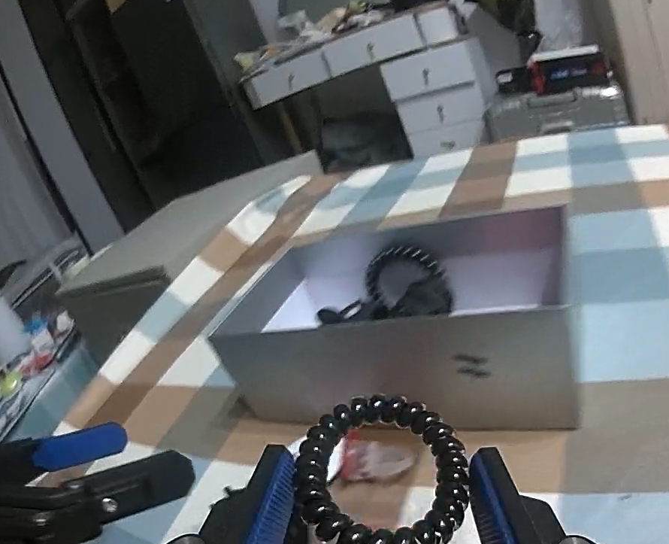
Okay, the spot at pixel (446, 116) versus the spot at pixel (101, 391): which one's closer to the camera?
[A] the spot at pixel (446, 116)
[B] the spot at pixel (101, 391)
B
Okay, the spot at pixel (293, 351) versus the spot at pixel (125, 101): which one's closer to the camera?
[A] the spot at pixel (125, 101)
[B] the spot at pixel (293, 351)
B
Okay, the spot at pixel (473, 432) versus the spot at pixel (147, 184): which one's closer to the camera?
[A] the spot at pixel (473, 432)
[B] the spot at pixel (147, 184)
A
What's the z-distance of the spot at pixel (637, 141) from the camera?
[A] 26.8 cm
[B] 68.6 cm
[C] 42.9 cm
C
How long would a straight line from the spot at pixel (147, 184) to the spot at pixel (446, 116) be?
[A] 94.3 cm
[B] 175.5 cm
B
